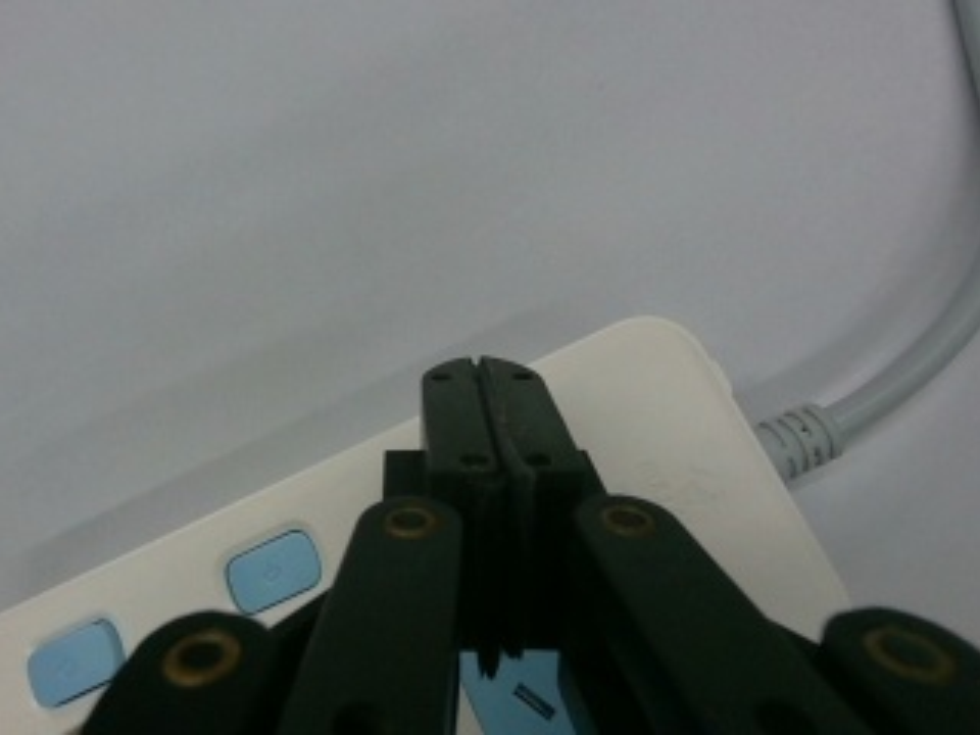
**Work out how long the blue switch seen at (271, 574) is.**
Based on the photo, the length of the blue switch seen at (271, 574) is estimated at 18 mm.

**How much jaw opening does the blue switch seen at (271, 574) require?**
A gripper closing on the blue switch seen at (271, 574) needs an opening of about 11 mm.

**Say the depth of the white plastic power strip seen at (635, 381).**
The white plastic power strip seen at (635, 381) appears at a camera distance of 126 mm.

**How far does the blue switch seen at (271, 574) sit from the white plastic power strip seen at (635, 381)?**
Between the white plastic power strip seen at (635, 381) and the blue switch seen at (271, 574), the distance is 78 mm.

